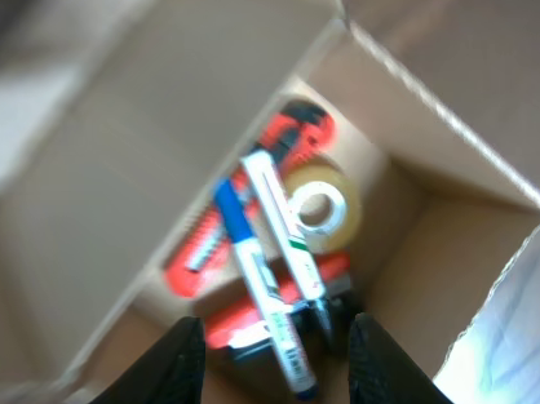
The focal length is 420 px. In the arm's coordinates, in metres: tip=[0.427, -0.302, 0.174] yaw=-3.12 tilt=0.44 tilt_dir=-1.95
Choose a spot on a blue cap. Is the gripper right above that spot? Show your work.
Blue cap: pixel (239, 232)
Going straight down, the gripper lands at: (220, 228)
Gap right in the picture ≈ 0.010 m
Gap up in the picture ≈ 0.000 m
Picture right, in the arm's axes = (cos(yaw), sin(yaw)) = (cos(-3.12), sin(-3.12)) = (-1.000, -0.022)
Picture up, in the arm's axes = (-sin(yaw), cos(yaw)) = (0.022, -1.000)
Move = gap right × picture right + gap up × picture up = 0.010 × (-1.000, -0.022) + 0.000 × (0.022, -1.000) = (-0.010, 0.000) m
Goal = tip + move = (0.427, -0.302) + (-0.010, 0.000) = (0.417, -0.302) m
Distance to move = √((-0.010)² + 0.000²) = 0.010 m
Lined up (within 0.02 m)? 0.010 < 0.02, so yes
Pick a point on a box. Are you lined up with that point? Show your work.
Box: pixel (243, 40)
Going straight down, the gripper lands at: (220, 228)
Gap right in the picture ≈ 0.005 m
Gap up in the picture ≈ 0.096 m
Picture right, in the arm's axes = (cos(yaw), sin(yaw)) = (cos(-3.12), sin(-3.12)) = (-1.000, -0.022)
Picture up, in the arm's axes = (-sin(yaw), cos(yaw)) = (0.022, -1.000)
Move = gap right × picture right + gap up × picture up = 0.005 × (-1.000, -0.022) + 0.096 × (0.022, -1.000) = (-0.003, -0.096) m
Goal = tip + move = (0.427, -0.302) + (-0.003, -0.096) = (0.424, -0.398) m
Distance to move = √((-0.003)² + (-0.096)²) = 0.096 m
Lined up (within 0.02 m)? 0.096 ≥ 0.02, so no
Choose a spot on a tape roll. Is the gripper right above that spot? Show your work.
Tape roll: pixel (314, 181)
Going straight down, the gripper lands at: (220, 228)
Gap right in the picture ≈ 0.058 m
Gap up in the picture ≈ 0.030 m
Picture right, in the arm's axes = (cos(yaw), sin(yaw)) = (cos(-3.12), sin(-3.12)) = (-1.000, -0.022)
Picture up, in the arm's axes = (-sin(yaw), cos(yaw)) = (0.022, -1.000)
Move = gap right × picture right + gap up × picture up = 0.058 × (-1.000, -0.022) + 0.030 × (0.022, -1.000) = (-0.057, -0.031) m
Goal = tip + move = (0.427, -0.302) + (-0.057, -0.031) = (0.370, -0.333) m
Distance to move = √((-0.057)² + (-0.031)²) = 0.065 m
Lined up (within 0.02 m)? 0.065 ≥ 0.02, so no
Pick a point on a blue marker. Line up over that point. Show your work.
Blue marker: pixel (260, 280)
Going straight down, the gripper lands at: (220, 228)
Gap right in the picture ≈ 0.021 m
Gap up in the picture ≈ -0.027 m
Picture right, in the arm's axes = (cos(yaw), sin(yaw)) = (cos(-3.12), sin(-3.12)) = (-1.000, -0.022)
Picture up, in the arm's axes = (-sin(yaw), cos(yaw)) = (0.022, -1.000)
Move = gap right × picture right + gap up × picture up = 0.021 × (-1.000, -0.022) + (-0.027) × (0.022, -1.000) = (-0.022, 0.027) m
Goal = tip + move = (0.427, -0.302) + (-0.022, 0.027) = (0.405, -0.275) m
Distance to move = √((-0.022)² + 0.027²) = 0.035 m
Lined up already (within 0.02 m)? 0.035 ≥ 0.02, so no
